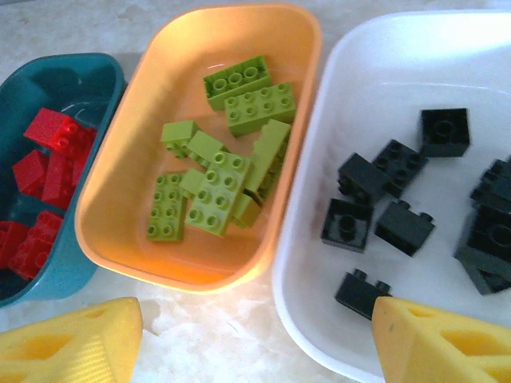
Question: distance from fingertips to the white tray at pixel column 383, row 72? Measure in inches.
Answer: It measures 9.2 in.

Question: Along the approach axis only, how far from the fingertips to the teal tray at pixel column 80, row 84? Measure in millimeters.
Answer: Around 303 mm forward.

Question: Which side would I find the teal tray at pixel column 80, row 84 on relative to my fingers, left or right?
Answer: Pretty sure it's left.

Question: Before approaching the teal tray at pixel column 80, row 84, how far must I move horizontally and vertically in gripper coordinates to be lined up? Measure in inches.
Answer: Move the gripper 7.8 in left and 1.3 in up.

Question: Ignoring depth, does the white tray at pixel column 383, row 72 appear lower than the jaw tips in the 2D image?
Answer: No.

